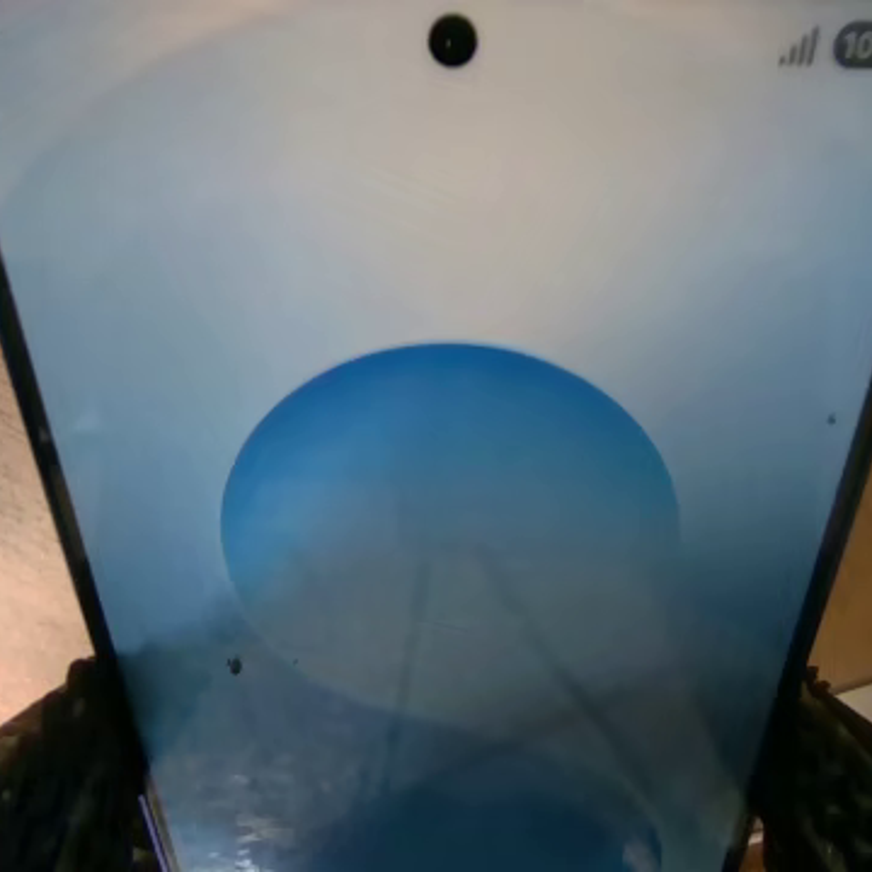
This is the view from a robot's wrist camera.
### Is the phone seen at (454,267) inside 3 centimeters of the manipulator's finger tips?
nope

